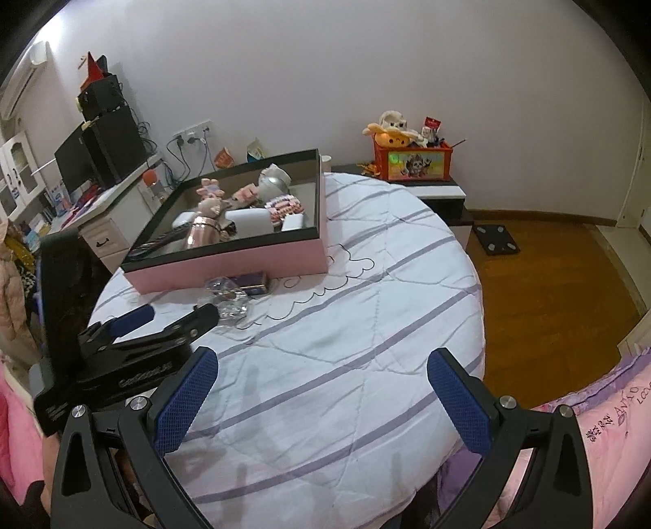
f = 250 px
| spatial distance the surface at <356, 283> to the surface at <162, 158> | 143.2 cm |
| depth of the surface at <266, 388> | 19.1 cm |
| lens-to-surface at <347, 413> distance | 16.8 cm |
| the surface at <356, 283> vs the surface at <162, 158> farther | the surface at <162, 158> |
